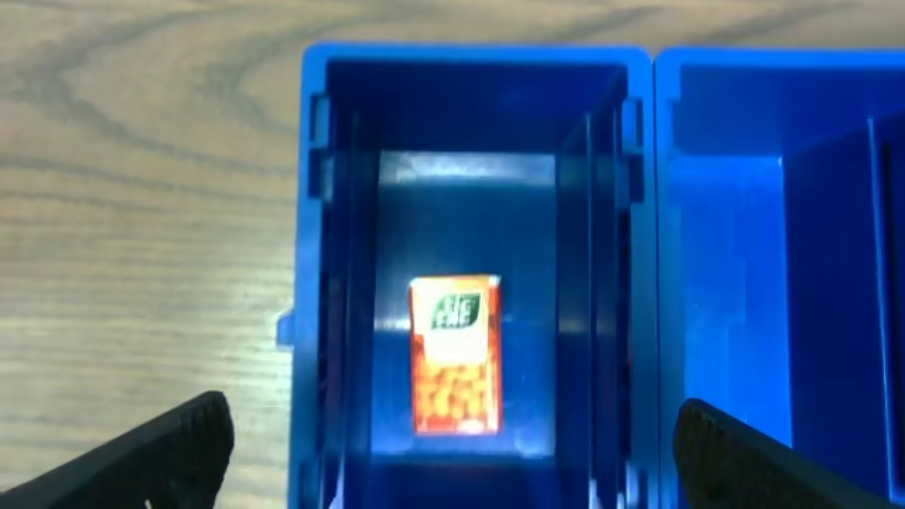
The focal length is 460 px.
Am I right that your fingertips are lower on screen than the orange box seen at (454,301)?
yes
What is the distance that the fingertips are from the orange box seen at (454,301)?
about 2.6 inches
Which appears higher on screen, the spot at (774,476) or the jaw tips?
the jaw tips
